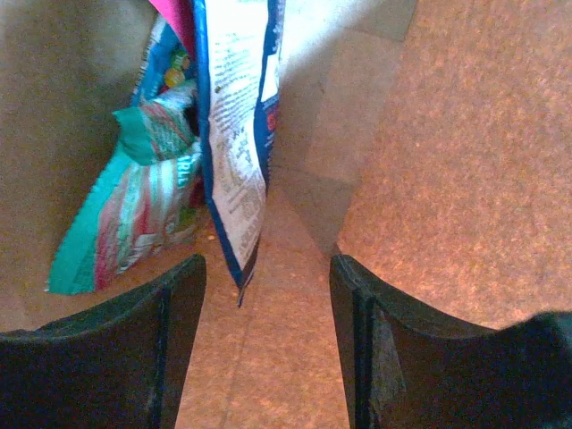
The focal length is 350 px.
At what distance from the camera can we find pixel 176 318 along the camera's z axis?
104mm

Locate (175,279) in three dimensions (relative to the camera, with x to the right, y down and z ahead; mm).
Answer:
(-33, 19, 106)

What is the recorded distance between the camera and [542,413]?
0.119 ft

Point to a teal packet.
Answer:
(134, 206)

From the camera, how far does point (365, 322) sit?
9.0 centimetres

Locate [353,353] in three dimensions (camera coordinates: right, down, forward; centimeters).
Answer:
(2.0, 4.0, 10.4)

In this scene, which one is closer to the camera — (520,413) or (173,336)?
(520,413)

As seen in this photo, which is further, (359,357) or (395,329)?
(359,357)

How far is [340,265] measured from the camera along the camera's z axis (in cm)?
12.4

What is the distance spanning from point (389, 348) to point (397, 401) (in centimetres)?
1.1

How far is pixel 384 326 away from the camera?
0.245 feet

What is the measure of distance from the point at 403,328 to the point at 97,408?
0.058m

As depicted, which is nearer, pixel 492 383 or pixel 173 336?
pixel 492 383

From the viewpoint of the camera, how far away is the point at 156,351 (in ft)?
0.284

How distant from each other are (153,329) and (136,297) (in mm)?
12

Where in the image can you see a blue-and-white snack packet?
(234, 134)

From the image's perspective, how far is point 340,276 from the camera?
0.123 metres

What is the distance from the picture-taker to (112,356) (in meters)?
0.063

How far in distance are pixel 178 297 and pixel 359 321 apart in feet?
0.176
